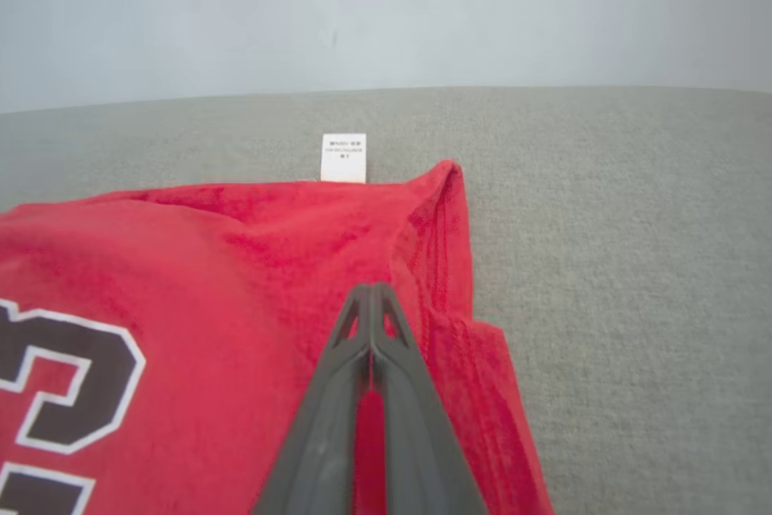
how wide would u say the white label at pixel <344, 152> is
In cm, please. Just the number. 2.6
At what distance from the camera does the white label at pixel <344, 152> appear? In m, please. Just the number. 0.209
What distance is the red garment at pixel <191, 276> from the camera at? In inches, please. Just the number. 5.8
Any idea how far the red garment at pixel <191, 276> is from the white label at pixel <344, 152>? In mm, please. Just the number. 112
